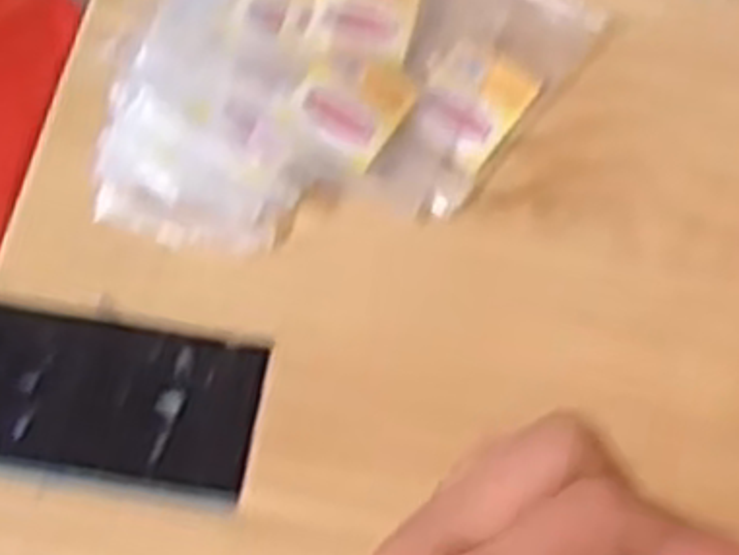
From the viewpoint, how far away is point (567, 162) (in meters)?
0.515

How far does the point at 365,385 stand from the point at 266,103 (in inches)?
4.43

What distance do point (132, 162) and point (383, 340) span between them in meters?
0.116

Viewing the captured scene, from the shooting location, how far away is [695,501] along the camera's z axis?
1.575 ft

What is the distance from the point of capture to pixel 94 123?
54.7cm

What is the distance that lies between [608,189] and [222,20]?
0.539 feet

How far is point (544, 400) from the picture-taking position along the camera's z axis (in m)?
0.491

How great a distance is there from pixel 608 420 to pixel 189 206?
17.3cm

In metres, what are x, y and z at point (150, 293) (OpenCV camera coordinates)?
(-0.079, 0.005, 0.525)

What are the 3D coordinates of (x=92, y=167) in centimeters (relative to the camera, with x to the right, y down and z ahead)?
(-10.5, -4.3, 54.4)

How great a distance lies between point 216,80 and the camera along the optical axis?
52.8 centimetres

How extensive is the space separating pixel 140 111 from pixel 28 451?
0.422ft

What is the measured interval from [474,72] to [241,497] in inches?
7.04

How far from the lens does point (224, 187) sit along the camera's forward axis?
51.8 centimetres

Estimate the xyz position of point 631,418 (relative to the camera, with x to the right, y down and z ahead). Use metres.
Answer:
(0.093, 0.050, 0.486)

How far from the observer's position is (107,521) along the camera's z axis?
0.501 metres

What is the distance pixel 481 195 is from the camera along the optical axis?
1.694 ft

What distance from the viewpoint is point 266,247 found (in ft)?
1.704
